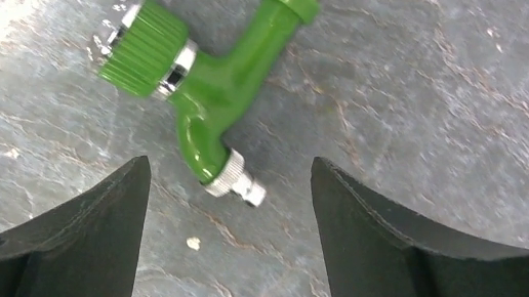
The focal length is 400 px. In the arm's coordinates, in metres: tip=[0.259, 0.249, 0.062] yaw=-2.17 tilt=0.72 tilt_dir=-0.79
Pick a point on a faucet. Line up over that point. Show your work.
Faucet: pixel (148, 56)
Going straight down, the gripper lands at: (219, 147)
Error right in the picture: about -0.030 m
Error up in the picture: about 0.040 m
Picture right, in the arm's axes = (cos(yaw), sin(yaw)) = (cos(-2.17), sin(-2.17)) = (-0.564, -0.826)
Picture up, in the arm's axes = (-sin(yaw), cos(yaw)) = (0.826, -0.564)
Move = error right * picture right + error up * picture up = -0.030 * (-0.564, -0.826) + 0.040 * (0.826, -0.564) = (0.050, 0.002) m
Target = tip + move = (0.259, 0.249) + (0.050, 0.002) = (0.309, 0.251) m
Length of the move = sqrt(0.050^2 + 0.002^2) = 0.050 m
Already lined up (within 0.02 m)? 0.050 >= 0.02, so no
